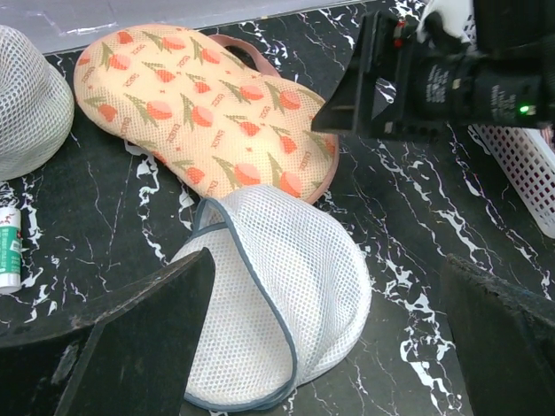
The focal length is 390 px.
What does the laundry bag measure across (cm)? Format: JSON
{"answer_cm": 31.4}
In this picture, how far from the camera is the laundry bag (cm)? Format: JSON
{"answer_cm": 41.1}
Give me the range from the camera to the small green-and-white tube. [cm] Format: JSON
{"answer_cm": 34.4}
